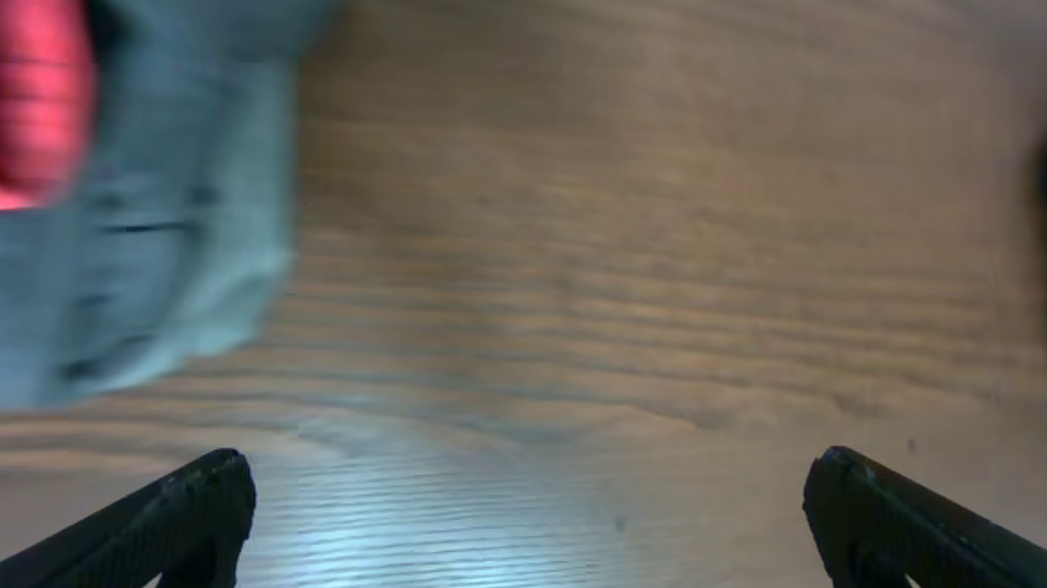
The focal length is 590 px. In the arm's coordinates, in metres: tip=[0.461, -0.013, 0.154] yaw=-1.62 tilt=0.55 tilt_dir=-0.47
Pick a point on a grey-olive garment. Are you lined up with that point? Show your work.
Grey-olive garment: pixel (116, 281)
Spot straight below the gripper: (438, 363)
Error right in the picture ≈ -0.109 m
Error up in the picture ≈ 0.033 m
Picture right, in the arm's axes = (cos(yaw), sin(yaw)) = (cos(-1.62), sin(-1.62)) = (-0.049, -0.999)
Picture up, in the arm's axes = (-sin(yaw), cos(yaw)) = (0.999, -0.049)
Move = error right × picture right + error up × picture up = -0.109 × (-0.049, -0.999) + 0.033 × (0.999, -0.049) = (0.038, 0.107) m
Goal = tip + move = (0.461, -0.013) + (0.038, 0.107) = (0.499, 0.094) m
Length of the move = √(0.038² + 0.107²) = 0.114 m
Lined up (within 0.02 m)? 0.114 ≥ 0.02, so no
